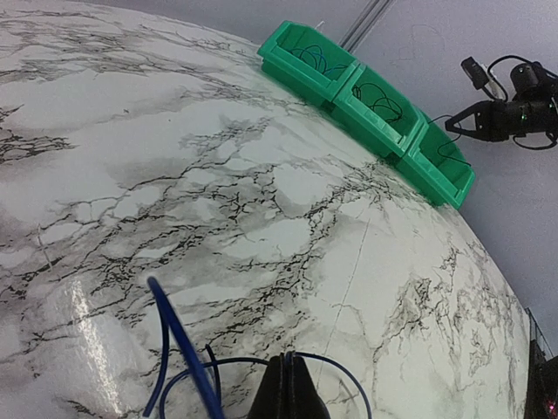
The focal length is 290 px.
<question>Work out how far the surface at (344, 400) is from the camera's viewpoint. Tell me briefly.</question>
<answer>Depth: 13.0 cm.</answer>
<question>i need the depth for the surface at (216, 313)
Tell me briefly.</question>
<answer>Around 12.8 cm.</answer>
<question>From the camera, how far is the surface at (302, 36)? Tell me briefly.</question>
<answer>That's 44.1 cm.</answer>
